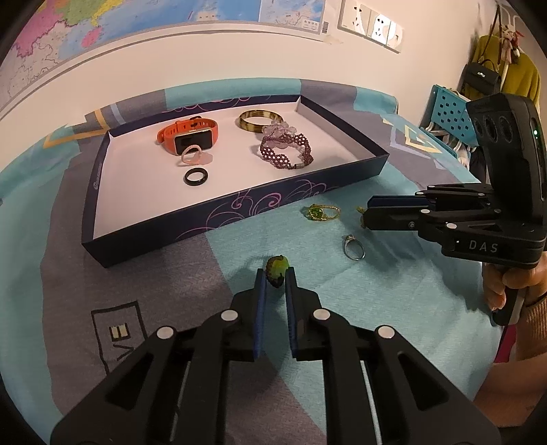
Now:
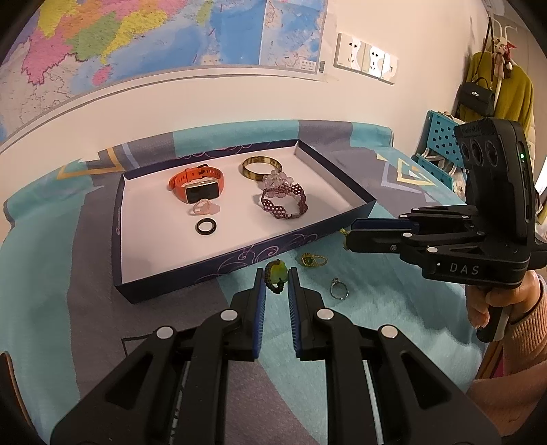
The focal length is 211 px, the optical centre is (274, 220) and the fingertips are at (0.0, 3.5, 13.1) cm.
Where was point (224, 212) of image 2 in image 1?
[217, 162]
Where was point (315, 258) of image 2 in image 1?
[325, 210]
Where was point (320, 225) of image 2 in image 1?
[329, 174]
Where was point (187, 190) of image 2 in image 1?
[176, 140]
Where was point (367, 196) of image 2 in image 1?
[377, 150]
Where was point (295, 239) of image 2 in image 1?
[300, 187]
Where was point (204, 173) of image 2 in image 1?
[197, 125]
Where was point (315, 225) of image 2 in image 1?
[323, 171]
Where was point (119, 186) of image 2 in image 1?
[103, 142]
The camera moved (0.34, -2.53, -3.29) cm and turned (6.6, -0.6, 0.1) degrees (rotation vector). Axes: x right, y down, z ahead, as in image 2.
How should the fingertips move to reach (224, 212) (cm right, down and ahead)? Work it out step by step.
Match in image 1: (217, 162)
Lens distortion: too large to triangulate
Depth by eye ≈ 24.0 cm
Right of the camera ≈ -5.9 cm
Down from the camera ≈ -0.9 cm
From the fingertips = (right, down, depth) − fingertips = (-5.9, -0.9, 24.0) − (0.0, 3.5, 13.1) = (-5.9, -4.4, 10.9) cm
Would the fingertips close on that exact spot? no
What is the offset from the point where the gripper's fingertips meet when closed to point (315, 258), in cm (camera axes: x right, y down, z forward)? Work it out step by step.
Match in image 1: (325, 210)
Lens distortion: small
Corrected for the turn = (325, 210) rotated by (-6.6, 0.6, -0.1) degrees = (327, 234)
Disparity in y = 234 − 258 = -24 px
Pixels from centre = 234 − 220 = 14 px
Depth = (focal length × move down − pixels from centre × move ahead) ÷ disparity = (211 × (-2.53) − 14 × (-3.29)) ÷ (-24) = (-533.83 − (-46.06)) ÷ (-24) = -487.77 ÷ (-24) = 20.3 cm
Right of the camera = (x − centre x) × depth ÷ focal length = (315 − 274) × 20.3 ÷ 211 = 3.9 cm
Down from the camera = (y − centre y) × depth ÷ focal length = (258 − 220) × 20.3 ÷ 211 = 3.7 cm
From the fingertips = (right, down, depth) − fingertips = (3.9, 3.7, 20.3) − (0.0, 3.5, 13.1) = (3.9, 0.2, 7.2) cm
Would the fingertips close on that exact spot? no
